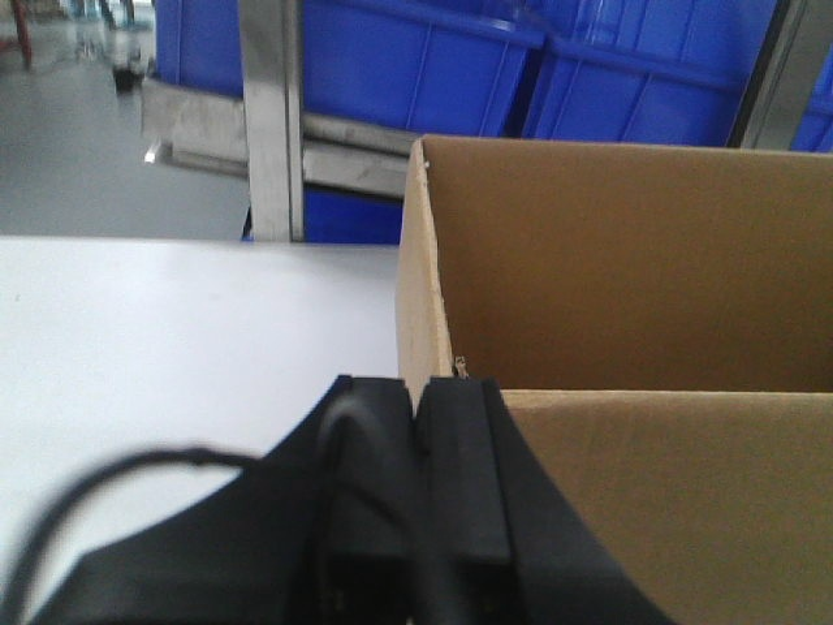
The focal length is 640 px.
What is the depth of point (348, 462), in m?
0.092
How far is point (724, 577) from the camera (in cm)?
24.9
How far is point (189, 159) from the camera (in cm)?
79.9
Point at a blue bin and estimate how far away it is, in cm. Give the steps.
Location: (596, 94)
Endpoints: (536, 86), (731, 125)
Size in the image = √((731 - 536)² + (125 - 86)²) = 199 px
Actual size ≈ 28.4 cm
Distance from the camera = focal length × actual size / size in the image = 640 × 28.4 / 199 = 91.3 cm
